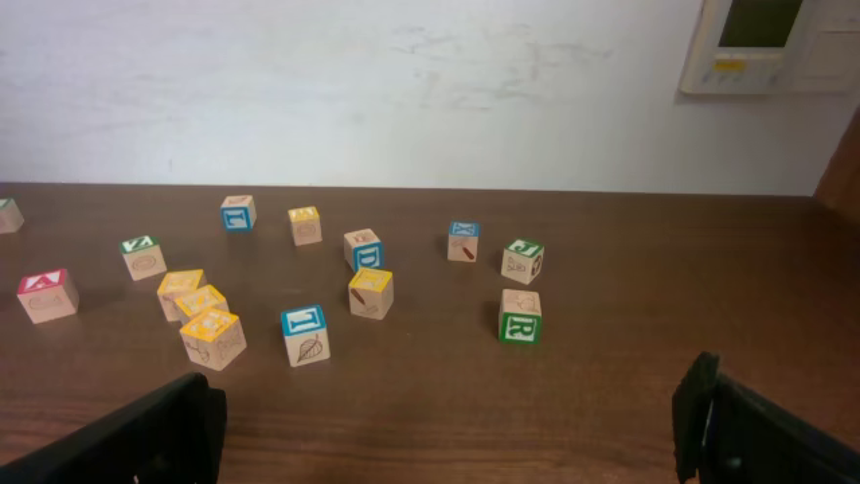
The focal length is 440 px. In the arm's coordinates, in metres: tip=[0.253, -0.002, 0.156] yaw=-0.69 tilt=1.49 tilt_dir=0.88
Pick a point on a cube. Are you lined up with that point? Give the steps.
Cube: pixel (303, 321)
Spot straight below the gripper: below the image
Error right in the image: about -0.093 m
Error up in the image: about 0.186 m
Image right, in the arm's axes = (cos(yaw), sin(yaw)) = (cos(-0.69), sin(-0.69)) = (0.771, -0.637)
Image up, in the arm's axes = (-sin(yaw), cos(yaw)) = (0.637, 0.771)
Move = error right * image right + error up * image up = -0.093 * (0.771, -0.637) + 0.186 * (0.637, 0.771) = (0.047, 0.203) m
Target = tip + move = (0.253, -0.002) + (0.047, 0.203) = (0.300, 0.201) m
Length of the move = sqrt(0.047^2 + 0.203^2) = 0.208 m
Lined up (within 0.02 m)? 0.208 >= 0.02, so no
